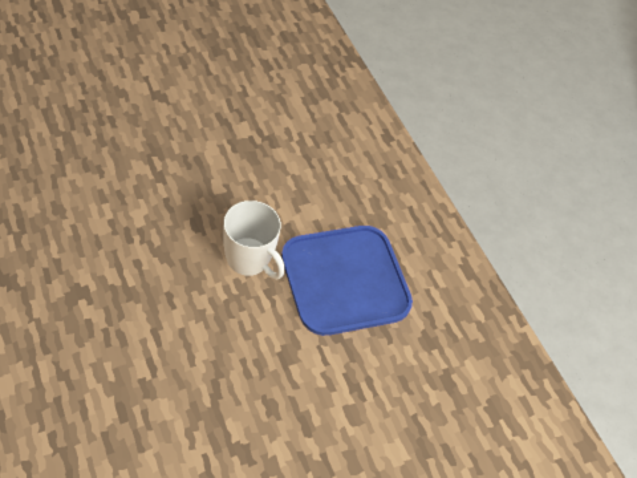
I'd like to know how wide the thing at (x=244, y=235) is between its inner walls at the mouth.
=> Approx. 8 centimeters.
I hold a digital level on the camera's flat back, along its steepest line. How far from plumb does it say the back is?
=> Approx. 55 deg.
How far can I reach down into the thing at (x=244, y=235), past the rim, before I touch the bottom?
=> Approx. 9 centimeters.
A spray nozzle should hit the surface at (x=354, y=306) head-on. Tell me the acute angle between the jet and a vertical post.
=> Approx. 0 deg.
